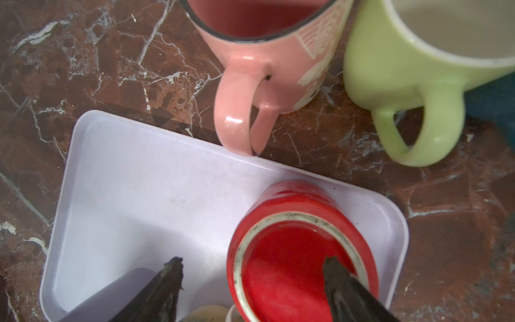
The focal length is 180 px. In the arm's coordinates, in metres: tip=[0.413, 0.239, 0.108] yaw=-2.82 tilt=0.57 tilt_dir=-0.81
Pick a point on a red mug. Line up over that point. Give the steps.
Red mug: at (294, 228)
Going straight down, the gripper lands at: (252, 258)
Offset right in the picture ≈ 0.022 m
Offset up in the picture ≈ 0.017 m
Picture right, in the arm's axes = (cos(yaw), sin(yaw)) = (cos(-2.82), sin(-2.82)) = (-0.949, -0.316)
Picture up, in the arm's axes = (-sin(yaw), cos(yaw)) = (0.316, -0.949)
Move = offset right · picture right + offset up · picture up = 0.022 · (-0.949, -0.316) + 0.017 · (0.316, -0.949) = (-0.016, -0.023) m
Goal = tip + move = (0.413, 0.239) + (-0.016, -0.023) = (0.397, 0.216) m
Length of the move = √((-0.016)² + (-0.023)²) = 0.028 m
Lined up already (within 0.02 m)? 0.028 ≥ 0.02, so no
